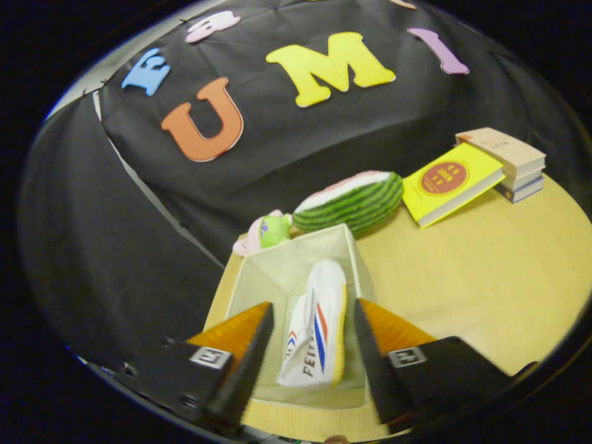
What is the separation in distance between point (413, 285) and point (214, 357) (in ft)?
1.183

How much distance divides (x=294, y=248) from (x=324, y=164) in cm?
45.3

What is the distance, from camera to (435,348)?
0.180ft

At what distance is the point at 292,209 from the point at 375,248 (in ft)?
1.373

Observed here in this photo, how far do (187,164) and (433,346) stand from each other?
872 mm

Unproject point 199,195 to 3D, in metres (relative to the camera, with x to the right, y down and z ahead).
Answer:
(-0.412, -0.127, 0.769)

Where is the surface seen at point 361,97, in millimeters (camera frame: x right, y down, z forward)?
(199, -470, 496)

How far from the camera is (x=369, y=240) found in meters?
0.466

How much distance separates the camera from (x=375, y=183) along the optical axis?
424 mm

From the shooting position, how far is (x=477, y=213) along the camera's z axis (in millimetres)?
336

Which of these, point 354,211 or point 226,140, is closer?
point 354,211

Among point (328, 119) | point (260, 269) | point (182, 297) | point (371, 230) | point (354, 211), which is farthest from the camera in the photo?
point (182, 297)

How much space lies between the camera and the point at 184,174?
0.711m

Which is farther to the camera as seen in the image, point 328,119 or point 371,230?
point 328,119

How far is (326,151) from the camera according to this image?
629 millimetres

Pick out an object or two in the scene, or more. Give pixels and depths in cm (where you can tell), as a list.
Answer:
- storage box (259, 278): 35.7 cm
- white shoe (317, 326)

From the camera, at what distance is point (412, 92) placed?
444 millimetres

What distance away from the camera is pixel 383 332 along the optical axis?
90 millimetres
